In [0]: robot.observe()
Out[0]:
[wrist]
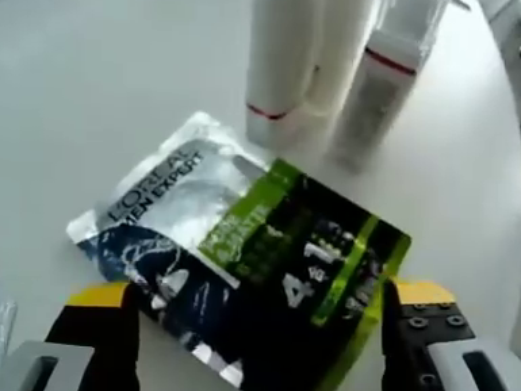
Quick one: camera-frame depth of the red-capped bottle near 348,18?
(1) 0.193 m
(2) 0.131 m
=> (2) 0.131 m
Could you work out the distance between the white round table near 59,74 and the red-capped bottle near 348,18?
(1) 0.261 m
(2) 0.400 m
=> (1) 0.261 m
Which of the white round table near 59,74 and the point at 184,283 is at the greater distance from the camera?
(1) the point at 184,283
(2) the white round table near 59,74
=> (2) the white round table near 59,74
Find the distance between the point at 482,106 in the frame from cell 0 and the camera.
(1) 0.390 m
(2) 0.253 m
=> (2) 0.253 m
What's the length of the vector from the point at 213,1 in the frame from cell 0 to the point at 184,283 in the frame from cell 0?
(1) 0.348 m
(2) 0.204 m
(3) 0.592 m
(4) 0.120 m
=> (1) 0.348 m
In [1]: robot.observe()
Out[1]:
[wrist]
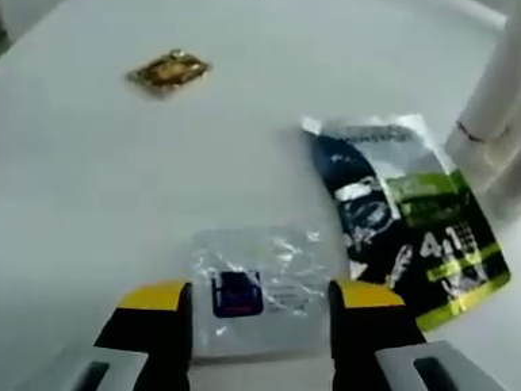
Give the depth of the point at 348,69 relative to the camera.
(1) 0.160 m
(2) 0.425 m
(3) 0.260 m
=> (3) 0.260 m
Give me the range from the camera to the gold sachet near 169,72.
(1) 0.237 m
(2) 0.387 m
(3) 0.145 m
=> (1) 0.237 m
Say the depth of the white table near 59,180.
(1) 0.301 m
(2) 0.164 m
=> (2) 0.164 m
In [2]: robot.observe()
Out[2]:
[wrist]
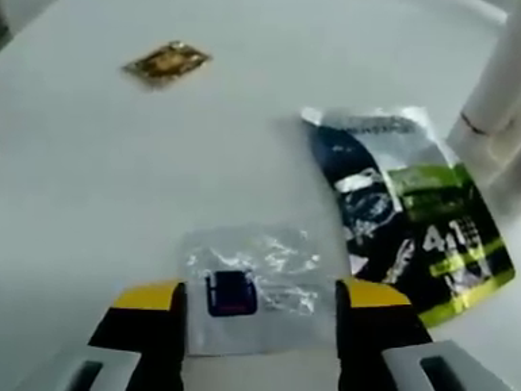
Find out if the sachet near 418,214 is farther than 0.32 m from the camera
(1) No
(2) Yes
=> (1) No
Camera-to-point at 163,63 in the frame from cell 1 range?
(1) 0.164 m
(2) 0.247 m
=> (2) 0.247 m
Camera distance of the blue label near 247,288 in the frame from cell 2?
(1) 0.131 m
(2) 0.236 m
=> (1) 0.131 m
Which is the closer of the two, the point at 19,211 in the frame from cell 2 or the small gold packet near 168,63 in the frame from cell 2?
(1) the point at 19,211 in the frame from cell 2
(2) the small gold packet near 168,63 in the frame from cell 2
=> (1) the point at 19,211 in the frame from cell 2
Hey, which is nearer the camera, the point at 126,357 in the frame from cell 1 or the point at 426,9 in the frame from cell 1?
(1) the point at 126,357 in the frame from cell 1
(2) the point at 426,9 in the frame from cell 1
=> (1) the point at 126,357 in the frame from cell 1
